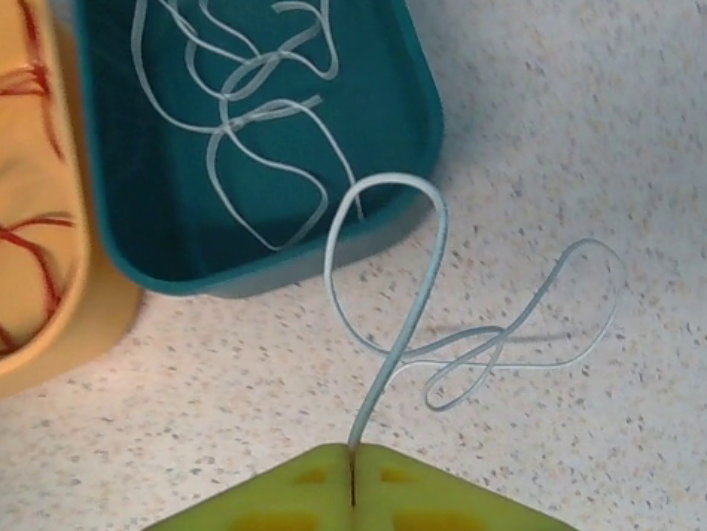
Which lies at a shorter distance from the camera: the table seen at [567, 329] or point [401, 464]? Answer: point [401, 464]
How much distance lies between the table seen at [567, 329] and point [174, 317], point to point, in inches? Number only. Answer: 7.9
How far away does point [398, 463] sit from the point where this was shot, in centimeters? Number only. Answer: 8.3
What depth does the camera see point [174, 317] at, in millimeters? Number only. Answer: 317
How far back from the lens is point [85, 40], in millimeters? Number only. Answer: 300
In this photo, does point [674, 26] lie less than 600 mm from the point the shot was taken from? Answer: Yes.
